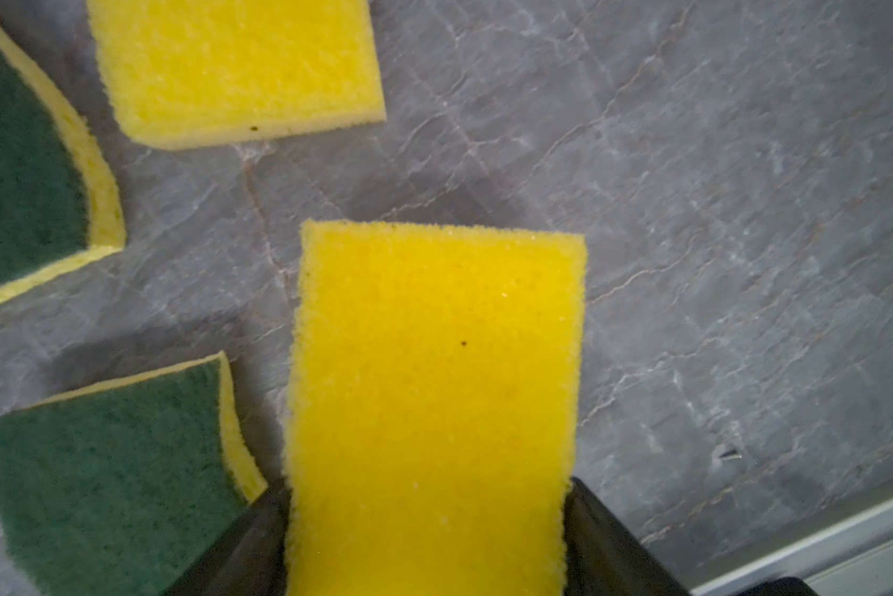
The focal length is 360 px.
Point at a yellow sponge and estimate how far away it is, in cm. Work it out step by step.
Location: (221, 65)
Edge pixels: (100, 69), (378, 69)
Size in the image = 378 − 100 = 278 px
Actual size ≈ 7.0 cm
Depth = focal length × actual size ÷ size in the image = 360 × 7.0 ÷ 278 = 9.1 cm
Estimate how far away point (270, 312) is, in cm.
12.1
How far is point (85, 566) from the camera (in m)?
0.11
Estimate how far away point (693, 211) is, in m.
0.12
